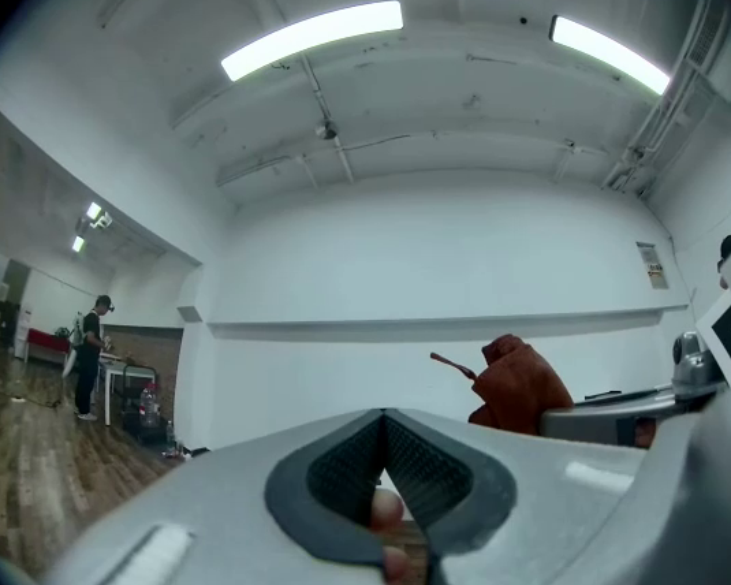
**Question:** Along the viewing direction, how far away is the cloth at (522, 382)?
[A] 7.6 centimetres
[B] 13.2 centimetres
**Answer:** B

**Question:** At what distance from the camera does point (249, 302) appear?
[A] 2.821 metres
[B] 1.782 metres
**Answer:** B

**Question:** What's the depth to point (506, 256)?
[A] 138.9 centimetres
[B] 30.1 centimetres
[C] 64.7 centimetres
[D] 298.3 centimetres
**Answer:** A

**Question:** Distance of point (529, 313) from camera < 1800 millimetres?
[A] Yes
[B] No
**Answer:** A

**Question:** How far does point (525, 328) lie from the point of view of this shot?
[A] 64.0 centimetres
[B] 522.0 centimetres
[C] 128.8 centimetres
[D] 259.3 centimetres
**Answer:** C

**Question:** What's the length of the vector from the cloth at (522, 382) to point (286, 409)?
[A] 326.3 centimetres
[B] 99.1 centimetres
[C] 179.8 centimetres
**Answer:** C

